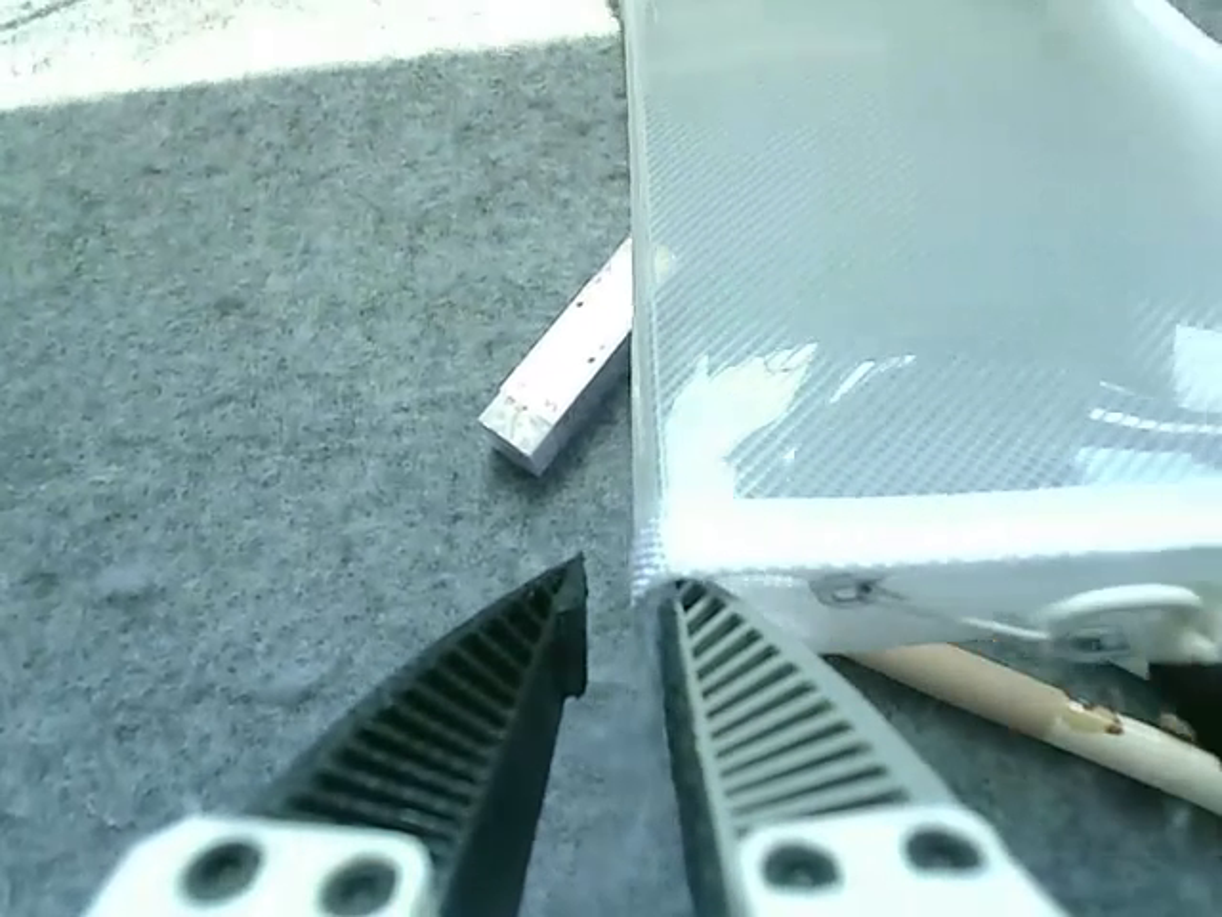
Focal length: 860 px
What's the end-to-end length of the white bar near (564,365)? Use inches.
Roughly 1.8 inches.

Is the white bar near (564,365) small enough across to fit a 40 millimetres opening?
yes

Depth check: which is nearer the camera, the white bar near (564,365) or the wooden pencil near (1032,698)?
That's the wooden pencil.

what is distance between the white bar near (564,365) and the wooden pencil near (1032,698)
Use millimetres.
About 116 millimetres.

